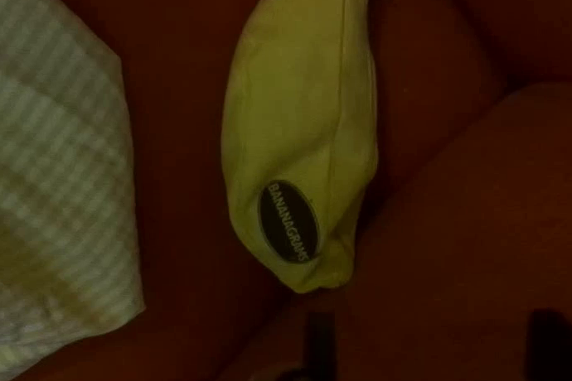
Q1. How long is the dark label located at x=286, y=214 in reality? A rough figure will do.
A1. 5 centimetres.

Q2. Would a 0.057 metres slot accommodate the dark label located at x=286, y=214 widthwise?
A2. Yep.

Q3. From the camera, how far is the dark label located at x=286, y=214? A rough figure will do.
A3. 35 centimetres.

